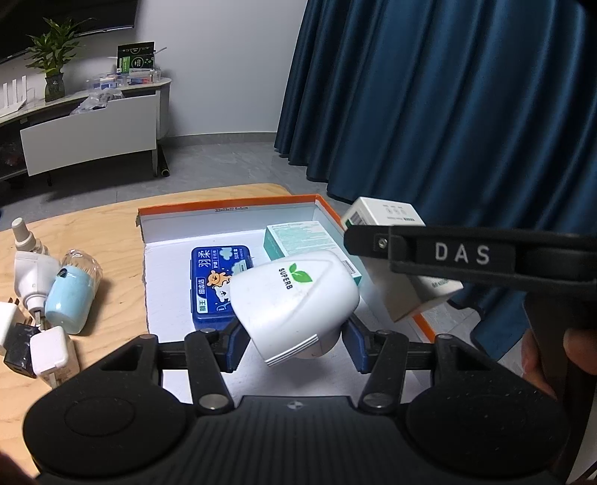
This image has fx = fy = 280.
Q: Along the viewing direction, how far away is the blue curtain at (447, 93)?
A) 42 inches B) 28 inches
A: B
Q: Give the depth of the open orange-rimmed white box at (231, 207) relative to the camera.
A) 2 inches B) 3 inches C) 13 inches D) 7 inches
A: C
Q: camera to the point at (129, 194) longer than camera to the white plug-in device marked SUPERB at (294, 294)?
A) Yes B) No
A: A
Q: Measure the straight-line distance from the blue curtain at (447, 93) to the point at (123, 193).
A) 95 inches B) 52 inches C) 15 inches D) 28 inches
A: B
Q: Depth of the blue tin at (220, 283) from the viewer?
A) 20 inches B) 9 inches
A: B
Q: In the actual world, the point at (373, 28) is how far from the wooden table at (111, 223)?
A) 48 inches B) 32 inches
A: A
